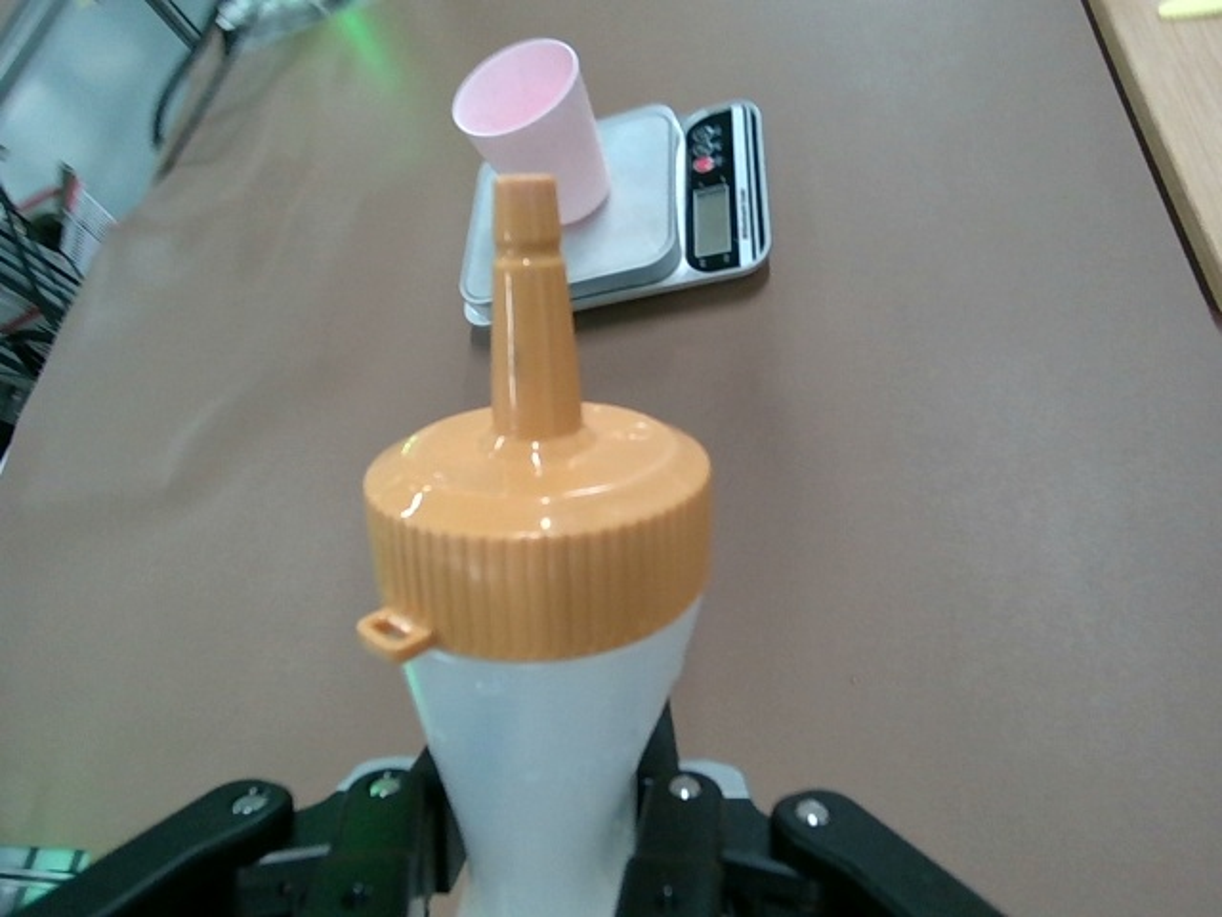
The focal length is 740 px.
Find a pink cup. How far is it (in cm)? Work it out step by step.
Pixel: (531, 138)
Edges: (480, 151), (594, 118)
Apparent span = sqrt((594 - 480)^2 + (151 - 118)^2) = 119 px
True span ≈ 6.7 cm
Distance = focal length * true span / apparent span = 740 * 6.7 / 119 = 41.7 cm
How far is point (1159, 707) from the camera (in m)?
0.283
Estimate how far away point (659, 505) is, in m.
0.092
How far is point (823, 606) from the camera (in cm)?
34.5
